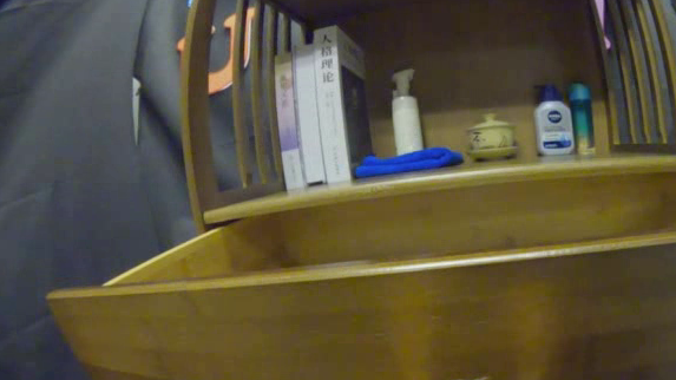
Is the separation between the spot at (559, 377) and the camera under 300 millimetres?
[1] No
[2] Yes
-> 2
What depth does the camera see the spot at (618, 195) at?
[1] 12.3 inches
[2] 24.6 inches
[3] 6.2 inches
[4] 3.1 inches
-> 1
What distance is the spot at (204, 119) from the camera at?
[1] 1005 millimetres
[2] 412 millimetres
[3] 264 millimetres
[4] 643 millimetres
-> 2
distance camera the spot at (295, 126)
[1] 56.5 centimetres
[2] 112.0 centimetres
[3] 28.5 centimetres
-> 1
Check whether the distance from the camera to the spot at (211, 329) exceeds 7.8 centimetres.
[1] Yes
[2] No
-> 1
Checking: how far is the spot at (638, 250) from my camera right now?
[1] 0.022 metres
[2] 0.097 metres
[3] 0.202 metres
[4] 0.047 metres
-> 2
